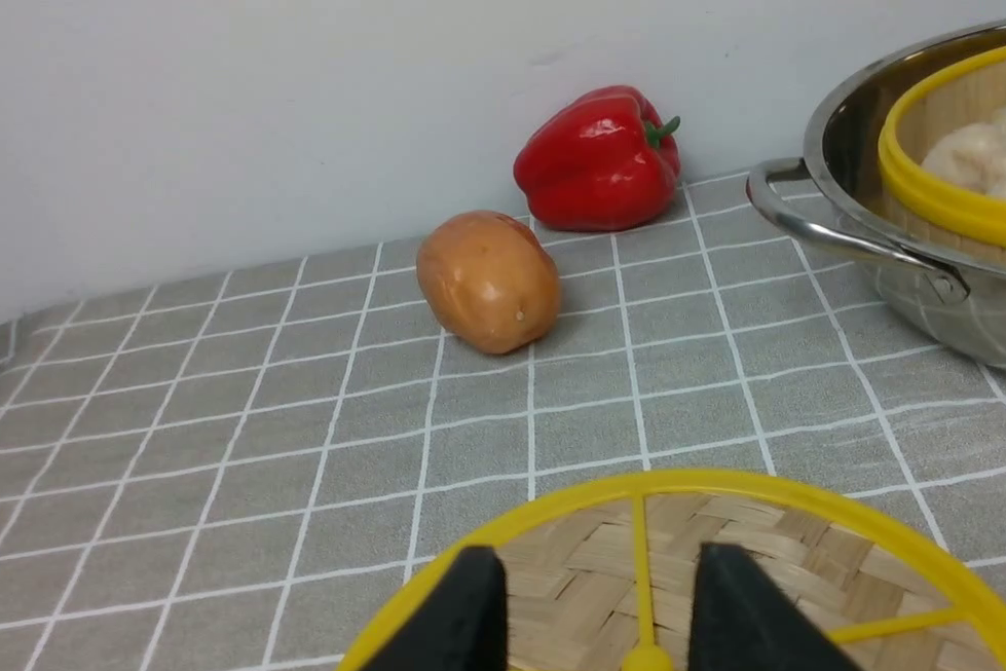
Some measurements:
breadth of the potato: 5.6 centimetres.
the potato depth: 39.5 centimetres.
